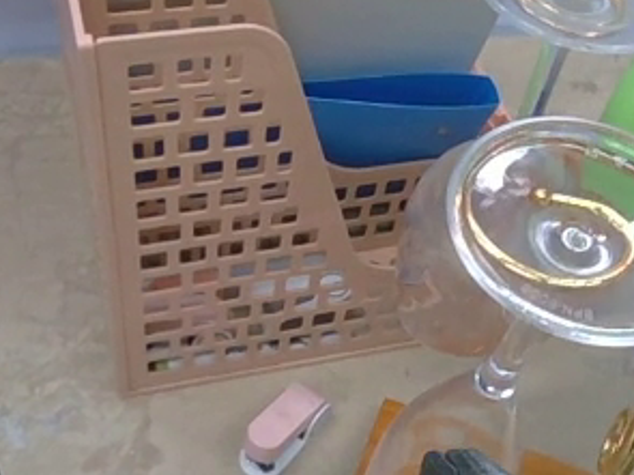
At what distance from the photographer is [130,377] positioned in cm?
55.7

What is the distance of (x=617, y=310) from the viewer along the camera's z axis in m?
0.215

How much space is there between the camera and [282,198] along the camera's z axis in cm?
46.9

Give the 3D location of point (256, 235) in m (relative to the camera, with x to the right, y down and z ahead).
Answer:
(-0.032, 0.000, 0.485)

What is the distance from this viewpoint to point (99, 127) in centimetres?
39.6

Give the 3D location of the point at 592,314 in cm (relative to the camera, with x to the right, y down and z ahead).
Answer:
(6.3, 1.8, 21.4)

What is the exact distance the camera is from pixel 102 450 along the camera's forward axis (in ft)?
1.786

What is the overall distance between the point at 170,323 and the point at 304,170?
0.136 metres

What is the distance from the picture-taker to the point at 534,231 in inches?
9.06

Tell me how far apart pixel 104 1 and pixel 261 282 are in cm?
17.3

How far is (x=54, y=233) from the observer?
646 mm

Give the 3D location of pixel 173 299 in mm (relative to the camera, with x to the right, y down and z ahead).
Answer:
(-81, 35, 510)

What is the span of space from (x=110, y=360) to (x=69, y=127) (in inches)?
8.45

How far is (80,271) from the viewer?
628mm

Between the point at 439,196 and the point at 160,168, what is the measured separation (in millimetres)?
224

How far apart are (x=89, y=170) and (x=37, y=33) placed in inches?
14.42

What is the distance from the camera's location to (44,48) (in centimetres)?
77.0

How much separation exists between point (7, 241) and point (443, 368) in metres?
0.312
